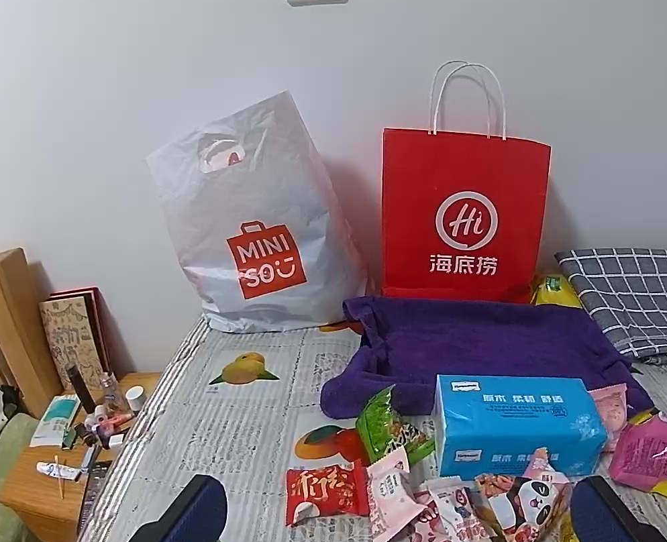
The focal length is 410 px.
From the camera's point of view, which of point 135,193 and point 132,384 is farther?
point 132,384

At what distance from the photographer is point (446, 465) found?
314 mm

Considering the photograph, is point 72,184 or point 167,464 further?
point 72,184

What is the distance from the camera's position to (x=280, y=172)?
0.483m

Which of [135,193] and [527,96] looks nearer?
[527,96]

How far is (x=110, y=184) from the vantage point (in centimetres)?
68.0

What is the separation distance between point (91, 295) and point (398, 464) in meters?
0.714

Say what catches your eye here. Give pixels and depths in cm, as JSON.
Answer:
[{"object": "red paper bag", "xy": [464, 218], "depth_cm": 53.8}, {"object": "white Miniso bag", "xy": [253, 231], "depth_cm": 53.1}, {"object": "snack packets", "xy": [461, 520], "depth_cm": 23.6}, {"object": "bench", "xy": [246, 432], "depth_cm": 40.0}, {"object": "blue tissue pack", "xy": [515, 426], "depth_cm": 30.3}, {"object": "purple towel", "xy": [474, 345], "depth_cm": 52.2}]

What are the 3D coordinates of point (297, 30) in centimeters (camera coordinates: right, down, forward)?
(-6.9, -37.9, 56.5)

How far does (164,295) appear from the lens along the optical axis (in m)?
0.757

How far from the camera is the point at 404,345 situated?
0.533 meters

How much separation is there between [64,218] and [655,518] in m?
1.022

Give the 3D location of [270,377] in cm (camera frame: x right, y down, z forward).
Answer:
(-7.9, 12.6, 48.6)

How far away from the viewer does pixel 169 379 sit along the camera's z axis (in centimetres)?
49.3

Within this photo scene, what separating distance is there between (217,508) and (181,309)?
0.722m

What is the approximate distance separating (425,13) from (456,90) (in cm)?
13.9

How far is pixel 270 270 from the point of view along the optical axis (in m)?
0.551

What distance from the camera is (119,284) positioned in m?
0.757
